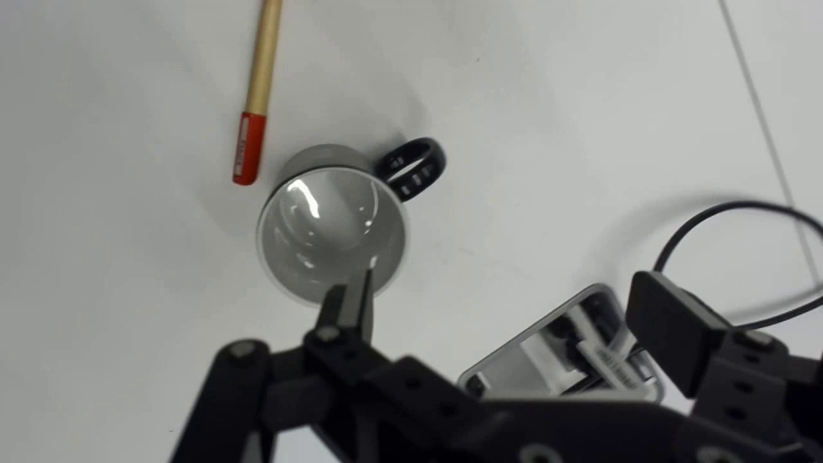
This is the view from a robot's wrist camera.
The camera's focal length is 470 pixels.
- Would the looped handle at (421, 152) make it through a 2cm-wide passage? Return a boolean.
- false
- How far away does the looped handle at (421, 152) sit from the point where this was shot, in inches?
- The camera is 11.7in from the looped handle at (421, 152).
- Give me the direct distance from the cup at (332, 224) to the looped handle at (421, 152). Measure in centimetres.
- 8.7cm or so.
